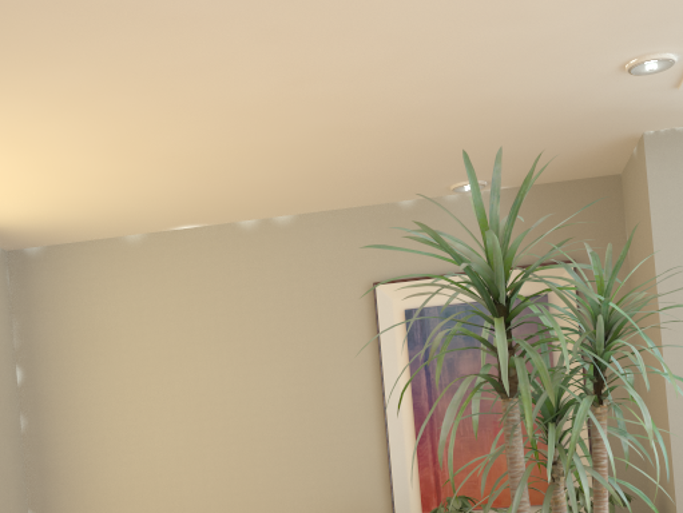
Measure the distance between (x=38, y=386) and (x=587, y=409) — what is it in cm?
584

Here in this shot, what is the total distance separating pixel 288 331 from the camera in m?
7.95

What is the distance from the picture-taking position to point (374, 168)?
715 cm

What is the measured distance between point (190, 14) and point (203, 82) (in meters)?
0.75

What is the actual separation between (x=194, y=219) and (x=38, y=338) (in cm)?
140

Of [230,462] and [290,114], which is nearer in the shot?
[290,114]

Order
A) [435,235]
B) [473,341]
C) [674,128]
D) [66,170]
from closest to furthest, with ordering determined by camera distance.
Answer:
[435,235], [66,170], [674,128], [473,341]

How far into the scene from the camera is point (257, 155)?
6618 millimetres

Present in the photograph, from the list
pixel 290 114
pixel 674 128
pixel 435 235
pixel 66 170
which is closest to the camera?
pixel 435 235

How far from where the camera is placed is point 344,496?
25.3ft

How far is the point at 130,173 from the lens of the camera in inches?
263

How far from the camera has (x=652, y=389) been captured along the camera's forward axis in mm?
7162

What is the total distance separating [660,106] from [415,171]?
1.47 metres

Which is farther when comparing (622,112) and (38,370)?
(38,370)

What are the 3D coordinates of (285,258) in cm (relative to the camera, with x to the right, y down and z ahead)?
(-38, 2, 804)

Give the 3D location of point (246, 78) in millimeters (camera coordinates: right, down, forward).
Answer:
(-425, -772, 5417)

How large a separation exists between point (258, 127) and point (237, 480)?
2716 millimetres

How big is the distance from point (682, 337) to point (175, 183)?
9.86ft

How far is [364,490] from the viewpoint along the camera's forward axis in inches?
303

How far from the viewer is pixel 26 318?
26.7ft

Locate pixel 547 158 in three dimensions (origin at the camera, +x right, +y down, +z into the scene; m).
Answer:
(1.21, -0.56, 7.33)

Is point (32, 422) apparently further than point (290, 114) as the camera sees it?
Yes

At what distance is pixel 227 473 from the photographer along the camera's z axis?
781 cm
